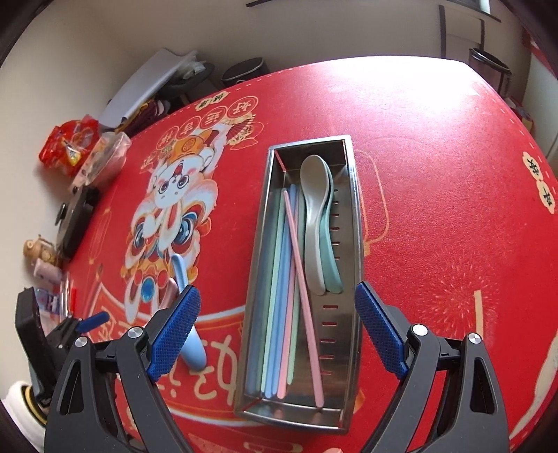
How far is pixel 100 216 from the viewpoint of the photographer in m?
0.45

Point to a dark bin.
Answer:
(488, 66)

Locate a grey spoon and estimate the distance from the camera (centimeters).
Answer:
(314, 216), 20.8 centimeters

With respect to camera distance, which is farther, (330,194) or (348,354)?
(330,194)

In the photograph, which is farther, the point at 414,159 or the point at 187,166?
the point at 187,166

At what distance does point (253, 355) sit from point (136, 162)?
0.56 metres

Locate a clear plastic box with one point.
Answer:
(105, 160)

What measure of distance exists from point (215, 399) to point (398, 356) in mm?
213

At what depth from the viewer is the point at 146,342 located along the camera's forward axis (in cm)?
6.9

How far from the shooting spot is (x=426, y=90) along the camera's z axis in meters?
0.25

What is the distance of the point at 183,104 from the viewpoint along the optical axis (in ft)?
2.99

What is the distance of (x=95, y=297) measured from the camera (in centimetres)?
32.6

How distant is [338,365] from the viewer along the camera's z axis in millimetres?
160

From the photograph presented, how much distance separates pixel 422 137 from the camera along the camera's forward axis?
0.731 feet

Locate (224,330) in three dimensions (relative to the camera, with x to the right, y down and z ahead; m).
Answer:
(-0.055, 0.107, 0.212)

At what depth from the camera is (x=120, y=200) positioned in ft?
1.40

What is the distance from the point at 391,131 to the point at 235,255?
0.27 metres

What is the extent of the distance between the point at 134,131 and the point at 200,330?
86.8 cm

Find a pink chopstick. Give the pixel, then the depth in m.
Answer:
(302,289), 0.191 m

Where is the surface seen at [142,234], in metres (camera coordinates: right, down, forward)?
(-0.237, 0.005, 0.332)

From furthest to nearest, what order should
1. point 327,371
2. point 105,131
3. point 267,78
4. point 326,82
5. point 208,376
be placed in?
point 105,131 > point 267,78 > point 326,82 > point 208,376 > point 327,371

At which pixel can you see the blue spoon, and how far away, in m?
(191, 352), 0.197 m

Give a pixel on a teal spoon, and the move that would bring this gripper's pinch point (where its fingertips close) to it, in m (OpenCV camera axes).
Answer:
[333,268], offset (0.050, -0.004, 0.054)
